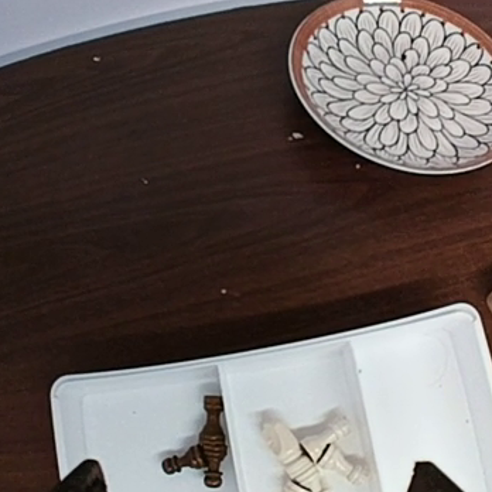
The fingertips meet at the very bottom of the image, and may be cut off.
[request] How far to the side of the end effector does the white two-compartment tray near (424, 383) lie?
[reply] Roughly 111 millimeters right for the white two-compartment tray.
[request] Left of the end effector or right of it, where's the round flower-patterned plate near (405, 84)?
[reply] Hmm, right.
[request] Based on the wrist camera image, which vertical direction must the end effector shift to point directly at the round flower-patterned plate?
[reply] Camera frame says up.
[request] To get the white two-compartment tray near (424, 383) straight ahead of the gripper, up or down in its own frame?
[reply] You'd move down.
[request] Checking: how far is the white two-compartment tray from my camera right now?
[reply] Looks like 294 millimeters.
